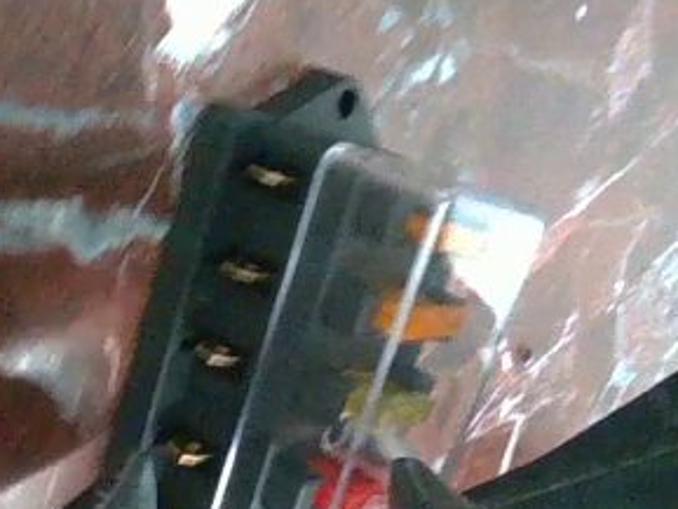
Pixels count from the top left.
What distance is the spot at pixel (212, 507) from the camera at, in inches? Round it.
Around 6 inches.
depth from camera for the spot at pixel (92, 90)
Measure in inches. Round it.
It's about 5 inches away.
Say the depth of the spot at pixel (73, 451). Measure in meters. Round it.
The depth is 0.15 meters.
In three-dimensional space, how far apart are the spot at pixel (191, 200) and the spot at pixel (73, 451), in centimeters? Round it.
That's roughly 5 centimeters.
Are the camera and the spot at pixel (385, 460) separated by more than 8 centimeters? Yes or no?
yes
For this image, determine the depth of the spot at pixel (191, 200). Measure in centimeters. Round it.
About 15 centimeters.
